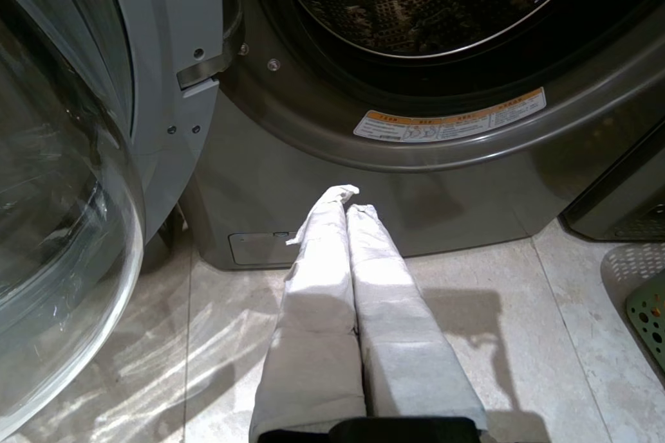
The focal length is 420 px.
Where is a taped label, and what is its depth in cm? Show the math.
Position in the image: (387, 127)
Endpoints: (353, 132), (545, 107)
Size in pixels = √((545 − 353)² + (132 − 107)²) = 194 px
Real size ≈ 24.4 cm
Distance = focal length × real size ÷ size in pixels = 420 × 24.4 ÷ 194 = 52.8 cm
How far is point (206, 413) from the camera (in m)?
0.642
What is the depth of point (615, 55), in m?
0.468
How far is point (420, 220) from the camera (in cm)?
66.3
